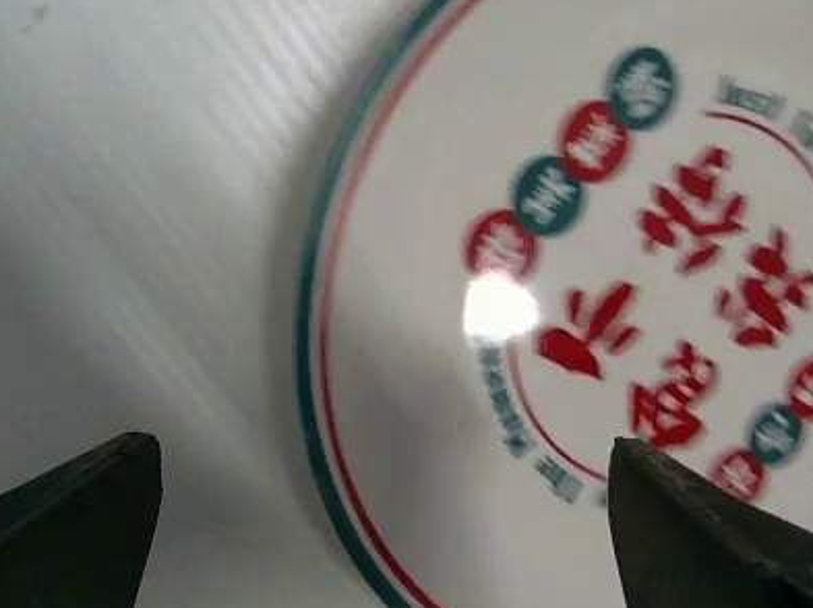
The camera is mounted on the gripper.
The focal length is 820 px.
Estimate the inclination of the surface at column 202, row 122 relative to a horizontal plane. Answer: 0 degrees
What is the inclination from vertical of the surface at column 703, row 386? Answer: 89 degrees
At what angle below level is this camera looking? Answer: 73 degrees
